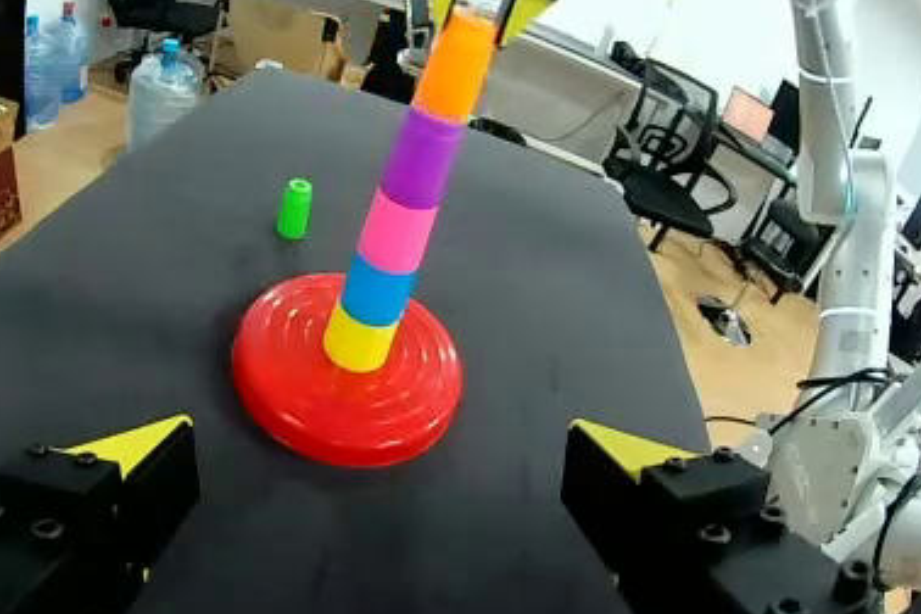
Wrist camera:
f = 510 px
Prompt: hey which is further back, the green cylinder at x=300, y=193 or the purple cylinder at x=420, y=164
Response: green cylinder

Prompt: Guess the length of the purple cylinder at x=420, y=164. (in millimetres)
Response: 51

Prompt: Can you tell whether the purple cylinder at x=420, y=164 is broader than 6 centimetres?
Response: No.

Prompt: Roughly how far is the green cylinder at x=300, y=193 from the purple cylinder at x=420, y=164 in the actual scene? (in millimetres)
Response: 231

